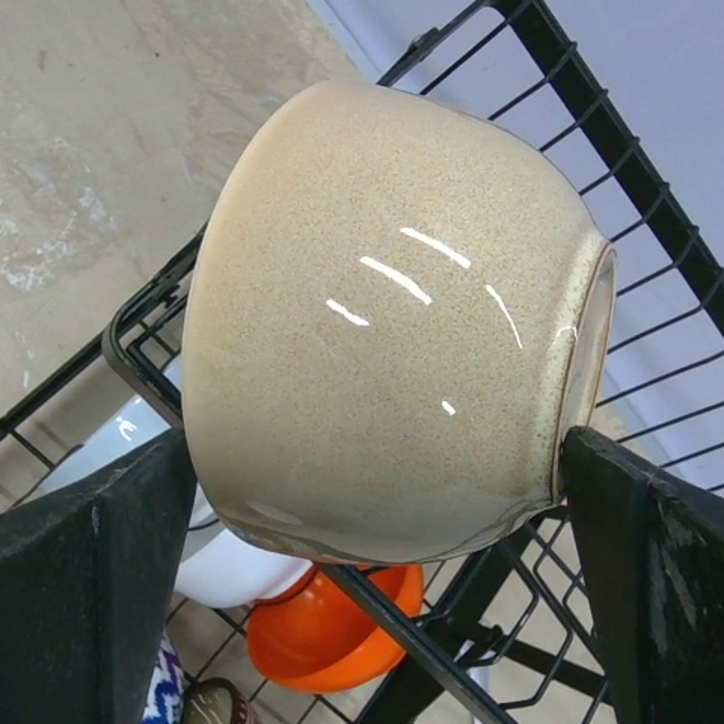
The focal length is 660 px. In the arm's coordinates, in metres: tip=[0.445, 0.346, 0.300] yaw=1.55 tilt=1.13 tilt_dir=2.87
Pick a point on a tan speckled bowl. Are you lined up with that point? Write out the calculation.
Tan speckled bowl: pixel (401, 308)
Spot straight below the gripper: (377, 439)
Offset right in the picture ~ -0.014 m (as if seen from straight overhead; perspective puts the point's pixel right of the landing spot)
Offset up in the picture ~ 0.020 m
Picture right, in the arm's axes = (cos(yaw), sin(yaw)) = (cos(1.55), sin(1.55)) = (0.021, 1.000)
Picture up, in the arm's axes = (-sin(yaw), cos(yaw)) = (-1.000, 0.021)
Move = offset right * picture right + offset up * picture up = -0.014 * (0.021, 1.000) + 0.020 * (-1.000, 0.021) = (-0.020, -0.014) m
Target = tip + move = (0.445, 0.346) + (-0.020, -0.014) = (0.425, 0.332) m
Length of the move = sqrt((-0.020)**2 + (-0.014)**2) = 0.024 m
Lined up (within 0.02 m)? 0.024 >= 0.02, so no
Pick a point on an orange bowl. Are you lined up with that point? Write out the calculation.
Orange bowl: pixel (322, 649)
Spot straight below the gripper: (377, 439)
Offset right in the picture ~ 0.070 m (as if seen from straight overhead; perspective puts the point's pixel left of the landing spot)
Offset up in the picture ~ -0.097 m
Picture right, in the arm's axes = (cos(yaw), sin(yaw)) = (cos(1.55), sin(1.55)) = (0.021, 1.000)
Picture up, in the arm's axes = (-sin(yaw), cos(yaw)) = (-1.000, 0.021)
Move = offset right * picture right + offset up * picture up = 0.070 * (0.021, 1.000) + (-0.097) * (-1.000, 0.021) = (0.098, 0.068) m
Target = tip + move = (0.445, 0.346) + (0.098, 0.068) = (0.543, 0.414) m
Length of the move = sqrt(0.098**2 + 0.068**2) = 0.119 m
Lined up (within 0.02 m)? 0.119 >= 0.02, so no
